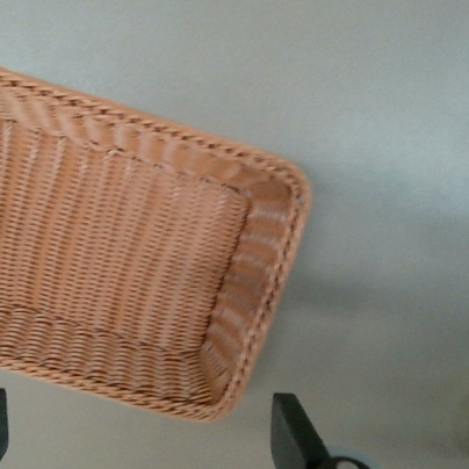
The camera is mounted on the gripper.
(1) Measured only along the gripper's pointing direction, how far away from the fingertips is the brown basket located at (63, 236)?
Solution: 26.7 cm.
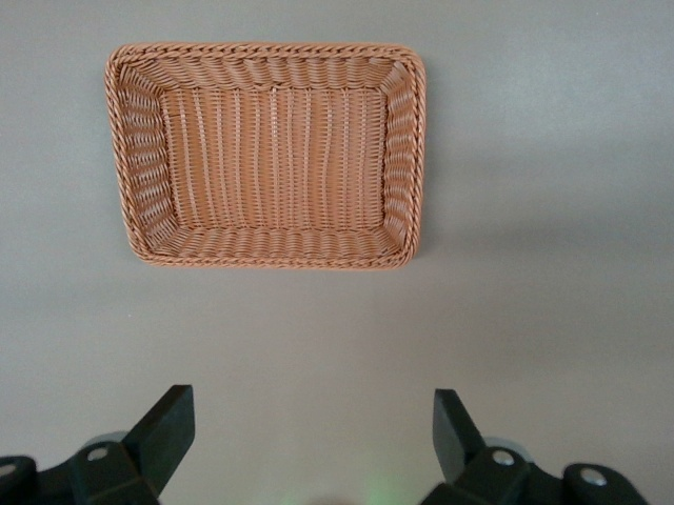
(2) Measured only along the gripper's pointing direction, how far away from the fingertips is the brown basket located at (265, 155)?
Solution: 35.8 cm.
